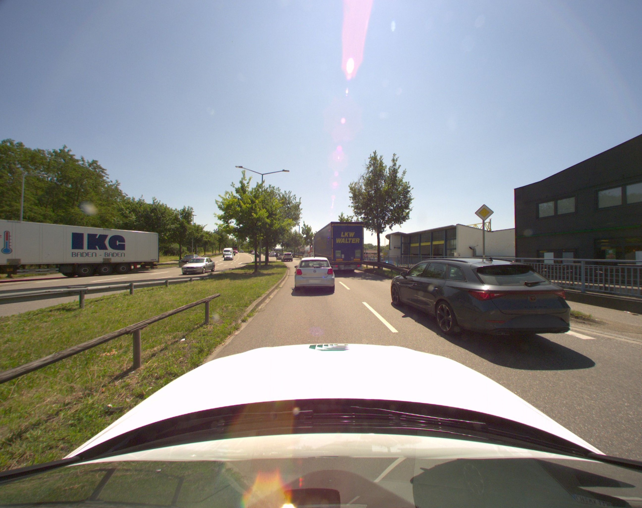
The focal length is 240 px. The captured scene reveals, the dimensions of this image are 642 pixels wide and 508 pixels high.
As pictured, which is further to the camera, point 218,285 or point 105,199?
point 105,199

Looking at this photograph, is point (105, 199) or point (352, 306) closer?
point (352, 306)

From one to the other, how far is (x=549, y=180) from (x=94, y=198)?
47960 millimetres

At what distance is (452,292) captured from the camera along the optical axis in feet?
14.5

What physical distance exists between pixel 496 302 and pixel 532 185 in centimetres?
2029

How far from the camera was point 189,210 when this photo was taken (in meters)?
38.5

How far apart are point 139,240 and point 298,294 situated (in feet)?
71.7

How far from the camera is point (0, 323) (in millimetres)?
5173

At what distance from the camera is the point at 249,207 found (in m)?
17.4

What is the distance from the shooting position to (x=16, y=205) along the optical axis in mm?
22914

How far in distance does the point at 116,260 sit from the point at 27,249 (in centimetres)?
528

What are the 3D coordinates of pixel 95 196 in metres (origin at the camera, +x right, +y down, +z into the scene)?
(-29.71, -7.14, 30.98)

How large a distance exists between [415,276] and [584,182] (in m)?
17.2

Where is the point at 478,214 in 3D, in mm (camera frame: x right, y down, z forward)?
(5281, -1297, 8269)

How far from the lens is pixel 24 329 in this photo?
489 centimetres

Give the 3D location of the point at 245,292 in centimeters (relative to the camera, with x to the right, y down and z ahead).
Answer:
(-298, 147, 897)

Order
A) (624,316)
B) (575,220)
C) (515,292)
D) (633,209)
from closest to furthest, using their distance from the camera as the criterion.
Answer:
(515,292)
(624,316)
(633,209)
(575,220)

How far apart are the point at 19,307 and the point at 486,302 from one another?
12.7 metres

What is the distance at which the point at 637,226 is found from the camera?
12.7 m

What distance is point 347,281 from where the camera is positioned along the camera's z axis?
13.4 m

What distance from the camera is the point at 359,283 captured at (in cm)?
1264

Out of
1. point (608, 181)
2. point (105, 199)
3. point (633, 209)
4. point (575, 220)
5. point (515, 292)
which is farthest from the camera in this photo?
point (105, 199)

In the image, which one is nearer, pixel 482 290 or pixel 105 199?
pixel 482 290
